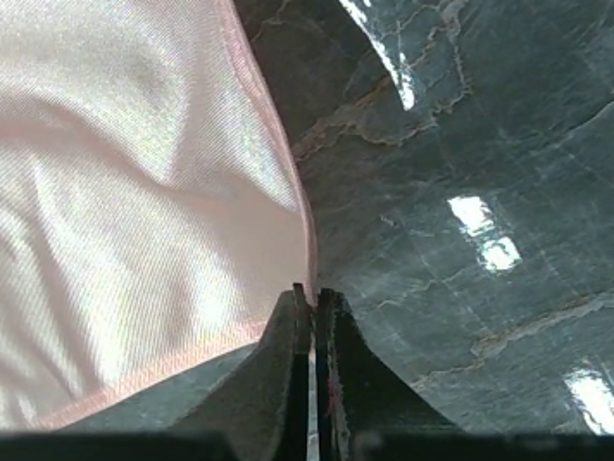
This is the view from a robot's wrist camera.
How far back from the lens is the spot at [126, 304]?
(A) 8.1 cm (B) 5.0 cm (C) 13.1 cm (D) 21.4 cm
D
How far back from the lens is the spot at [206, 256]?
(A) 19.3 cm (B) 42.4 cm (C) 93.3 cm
A
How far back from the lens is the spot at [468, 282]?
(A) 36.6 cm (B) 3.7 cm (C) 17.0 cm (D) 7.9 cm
C
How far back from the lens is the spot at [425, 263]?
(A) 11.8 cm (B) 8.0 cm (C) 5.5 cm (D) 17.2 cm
D
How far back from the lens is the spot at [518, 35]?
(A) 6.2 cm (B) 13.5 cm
B
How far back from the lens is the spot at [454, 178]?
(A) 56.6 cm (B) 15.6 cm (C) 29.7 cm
B
